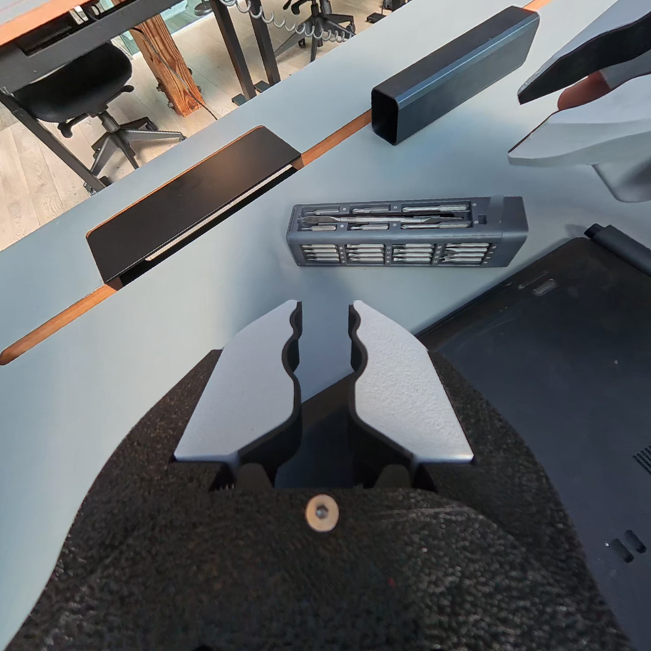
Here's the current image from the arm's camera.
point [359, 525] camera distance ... 4.7 centimeters
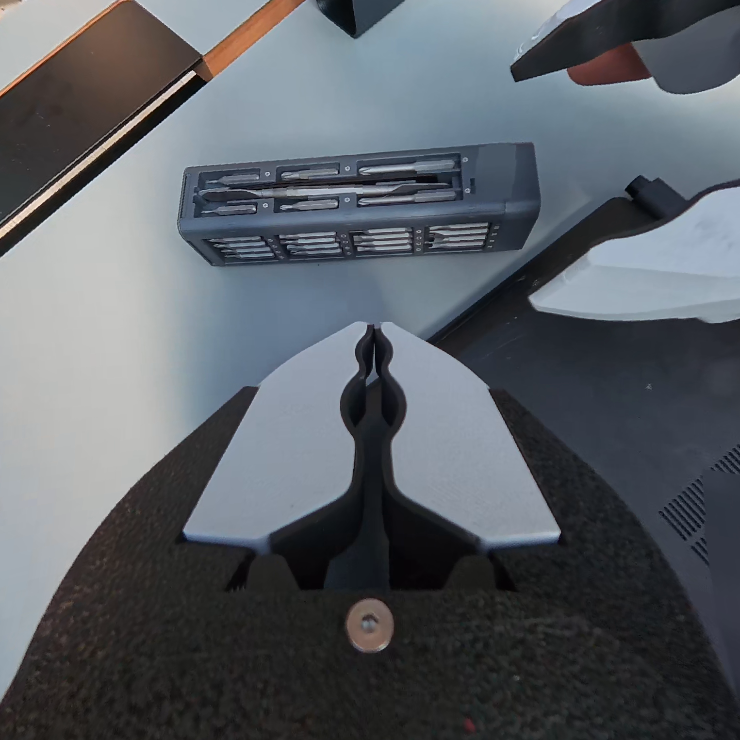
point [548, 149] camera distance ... 21.5 centimeters
